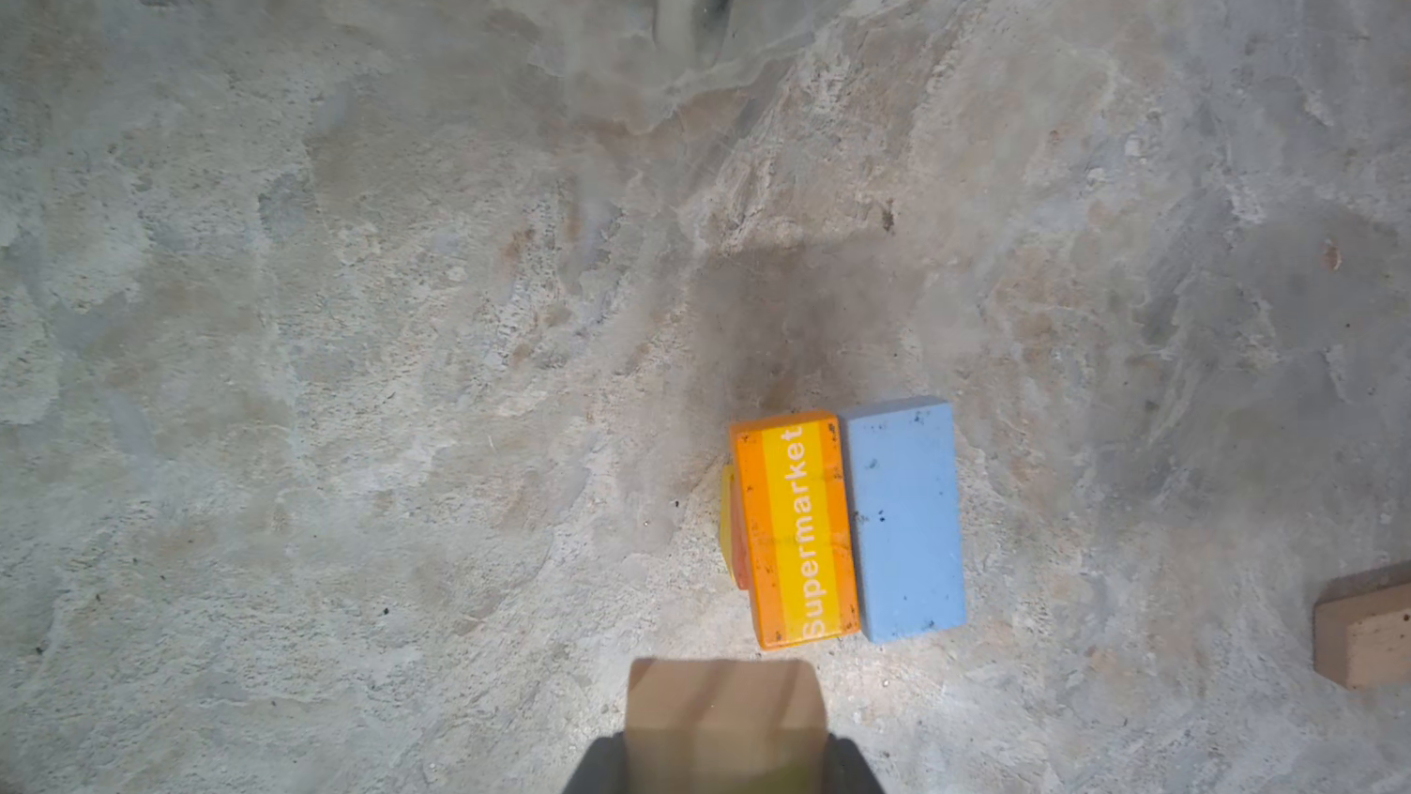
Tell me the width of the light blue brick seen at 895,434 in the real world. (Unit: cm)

~3.0cm

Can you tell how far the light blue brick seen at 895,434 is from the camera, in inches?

~6.6in

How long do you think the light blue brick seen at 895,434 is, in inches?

~2.4in

